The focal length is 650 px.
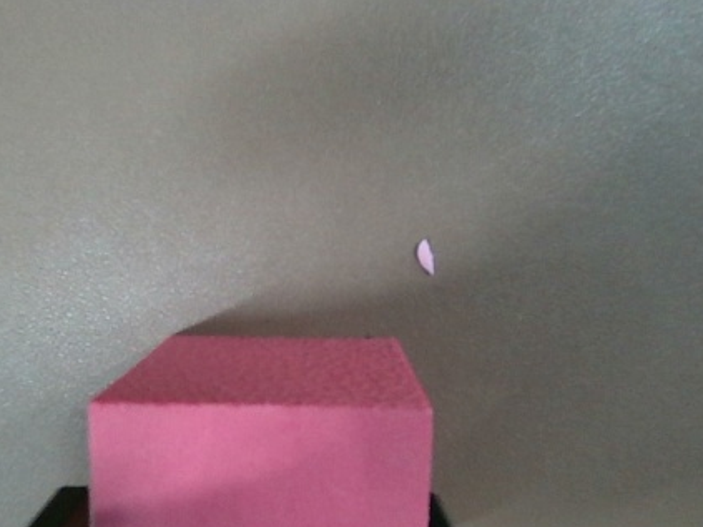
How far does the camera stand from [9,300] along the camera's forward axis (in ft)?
0.535

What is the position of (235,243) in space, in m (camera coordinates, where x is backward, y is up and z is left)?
(-0.165, 0.005, 0.030)

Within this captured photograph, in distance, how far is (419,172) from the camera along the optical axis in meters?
0.167

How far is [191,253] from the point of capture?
0.541 feet

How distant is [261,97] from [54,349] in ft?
0.283

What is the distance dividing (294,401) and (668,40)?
13.0cm

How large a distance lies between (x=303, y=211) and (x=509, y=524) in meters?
0.101

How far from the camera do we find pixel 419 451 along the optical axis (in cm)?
11.1

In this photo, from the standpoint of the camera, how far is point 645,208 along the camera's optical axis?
0.171 metres

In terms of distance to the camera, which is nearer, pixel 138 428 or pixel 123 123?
pixel 138 428

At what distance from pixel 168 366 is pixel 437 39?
10.3 centimetres

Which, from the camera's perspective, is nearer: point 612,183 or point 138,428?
point 138,428

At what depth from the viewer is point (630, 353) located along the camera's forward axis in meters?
0.174

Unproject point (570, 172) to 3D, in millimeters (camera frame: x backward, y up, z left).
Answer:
(-169, 23, -55)

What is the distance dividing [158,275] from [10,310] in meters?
0.041

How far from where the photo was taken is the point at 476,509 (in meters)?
0.176

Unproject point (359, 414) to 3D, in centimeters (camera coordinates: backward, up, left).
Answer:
(-11.0, -2.6, -0.1)

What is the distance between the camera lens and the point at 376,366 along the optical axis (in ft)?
0.460

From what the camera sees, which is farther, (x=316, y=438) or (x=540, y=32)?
(x=540, y=32)

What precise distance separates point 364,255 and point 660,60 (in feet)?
0.285

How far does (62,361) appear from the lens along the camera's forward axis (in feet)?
0.542
